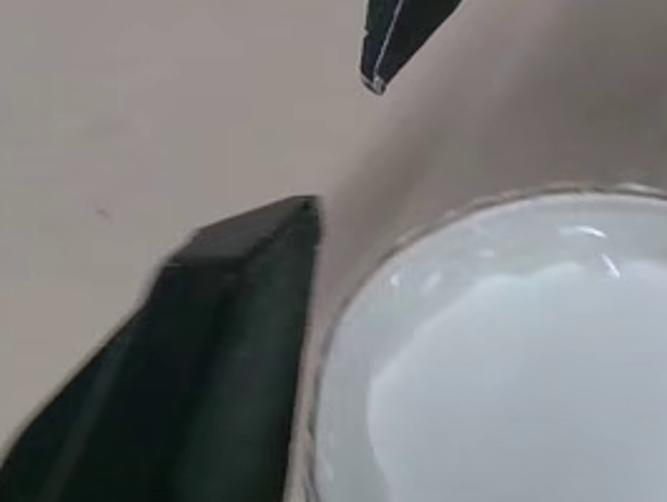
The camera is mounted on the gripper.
Q: Which one is more distant from the lens: pixel x=414, y=493 or pixel x=91, y=89?
A: Pixel x=91, y=89 is deeper.
Q: So which is further, pixel x=184, y=149 or pixel x=628, y=222?
A: Pixel x=184, y=149 is deeper.
Q: closest to cam between pixel x=3, y=86 and pixel x=577, y=382?
A: Closer: pixel x=577, y=382
Q: Quick one: depth of pixel x=28, y=136?
A: Looks like 13.8 in.
Q: What is the distance between pixel x=3, y=86 and pixel x=577, y=382, measured point to point?
A: Looks like 12.9 in.
